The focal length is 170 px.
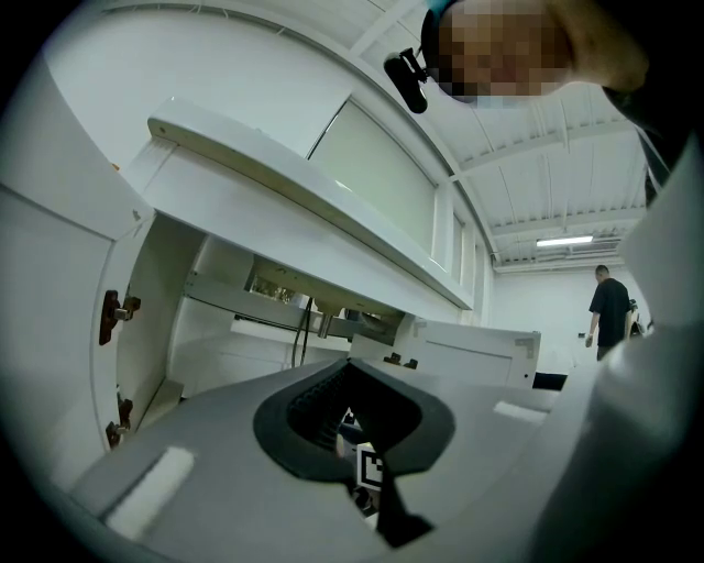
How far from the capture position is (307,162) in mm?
194

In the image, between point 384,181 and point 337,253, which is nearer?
point 337,253

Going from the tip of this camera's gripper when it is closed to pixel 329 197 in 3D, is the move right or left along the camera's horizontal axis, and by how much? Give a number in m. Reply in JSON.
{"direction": "left", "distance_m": 0.033}

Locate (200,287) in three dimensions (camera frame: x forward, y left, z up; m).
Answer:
(0.448, 0.492, -0.030)

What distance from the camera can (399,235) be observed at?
0.983ft

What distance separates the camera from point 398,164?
1.499 m

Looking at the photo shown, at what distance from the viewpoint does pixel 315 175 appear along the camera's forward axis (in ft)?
0.657

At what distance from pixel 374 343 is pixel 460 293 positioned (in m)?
0.333

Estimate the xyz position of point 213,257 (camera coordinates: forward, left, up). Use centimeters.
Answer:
(49.4, 47.5, 7.3)

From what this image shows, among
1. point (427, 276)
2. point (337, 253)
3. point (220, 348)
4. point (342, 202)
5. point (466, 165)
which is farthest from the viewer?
point (466, 165)

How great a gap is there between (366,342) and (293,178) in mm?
493

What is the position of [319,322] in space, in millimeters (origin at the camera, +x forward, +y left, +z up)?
(694, 122, -191)

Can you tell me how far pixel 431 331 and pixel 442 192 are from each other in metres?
2.325

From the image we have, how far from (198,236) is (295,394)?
0.551m

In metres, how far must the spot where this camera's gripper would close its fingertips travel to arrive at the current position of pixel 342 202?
0.200

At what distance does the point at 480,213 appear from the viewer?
2370mm

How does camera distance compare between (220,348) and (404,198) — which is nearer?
(220,348)

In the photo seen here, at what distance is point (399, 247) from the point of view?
11.74 inches

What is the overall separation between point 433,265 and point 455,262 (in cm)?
245.9

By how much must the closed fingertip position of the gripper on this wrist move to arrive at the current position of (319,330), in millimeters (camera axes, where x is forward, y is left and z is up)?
(411, 100, -116)

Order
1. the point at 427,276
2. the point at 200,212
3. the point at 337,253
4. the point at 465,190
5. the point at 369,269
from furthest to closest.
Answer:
the point at 465,190 → the point at 427,276 → the point at 369,269 → the point at 337,253 → the point at 200,212

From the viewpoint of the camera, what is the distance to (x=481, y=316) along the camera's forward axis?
2.680 meters

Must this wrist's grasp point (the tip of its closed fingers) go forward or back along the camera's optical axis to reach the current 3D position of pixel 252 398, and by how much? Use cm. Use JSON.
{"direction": "back", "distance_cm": 5.4}

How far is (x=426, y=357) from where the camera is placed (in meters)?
0.343

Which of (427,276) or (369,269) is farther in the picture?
(427,276)

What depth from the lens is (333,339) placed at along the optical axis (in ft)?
2.590

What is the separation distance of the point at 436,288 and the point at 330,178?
0.392 m
